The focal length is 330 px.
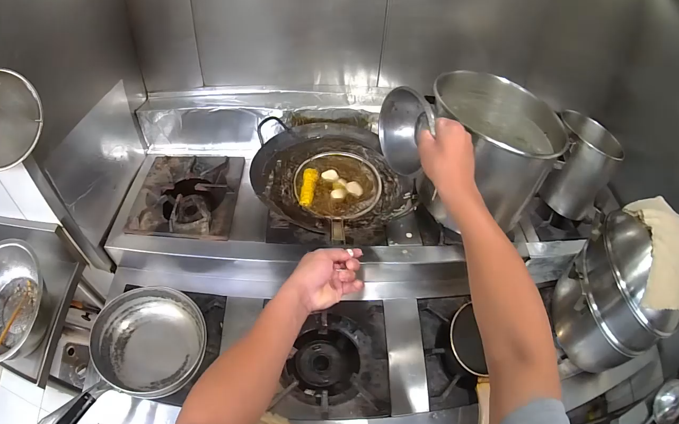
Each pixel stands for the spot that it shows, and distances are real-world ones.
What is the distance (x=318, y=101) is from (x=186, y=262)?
61.1 cm

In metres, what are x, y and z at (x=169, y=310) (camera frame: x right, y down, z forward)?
(-0.399, 0.246, 0.685)

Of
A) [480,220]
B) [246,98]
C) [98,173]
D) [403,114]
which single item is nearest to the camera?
[480,220]

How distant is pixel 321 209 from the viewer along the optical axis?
762mm

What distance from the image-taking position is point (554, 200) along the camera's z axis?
902mm

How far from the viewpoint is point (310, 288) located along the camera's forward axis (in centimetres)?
47.3

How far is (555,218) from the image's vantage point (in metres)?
0.888

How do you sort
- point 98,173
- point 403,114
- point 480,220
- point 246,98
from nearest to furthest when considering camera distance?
point 480,220 → point 403,114 → point 98,173 → point 246,98

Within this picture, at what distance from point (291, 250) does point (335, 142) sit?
1.078ft

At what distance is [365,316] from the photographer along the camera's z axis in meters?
0.817

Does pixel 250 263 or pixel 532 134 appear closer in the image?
pixel 532 134

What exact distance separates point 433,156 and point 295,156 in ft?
1.604

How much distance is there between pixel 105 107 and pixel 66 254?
1.445 feet

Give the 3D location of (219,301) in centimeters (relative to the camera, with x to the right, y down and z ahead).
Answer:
(-29.8, 23.2, 76.8)

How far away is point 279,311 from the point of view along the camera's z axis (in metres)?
0.416

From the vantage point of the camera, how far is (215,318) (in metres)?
0.742

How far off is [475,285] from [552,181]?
76.5 cm

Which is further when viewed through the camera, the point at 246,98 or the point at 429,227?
the point at 246,98

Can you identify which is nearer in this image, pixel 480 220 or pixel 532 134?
pixel 480 220

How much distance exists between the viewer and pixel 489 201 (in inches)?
29.30

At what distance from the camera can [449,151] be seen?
42.1 cm

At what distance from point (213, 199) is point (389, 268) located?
1.720 feet

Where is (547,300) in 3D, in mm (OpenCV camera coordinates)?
(673, 287, 864)
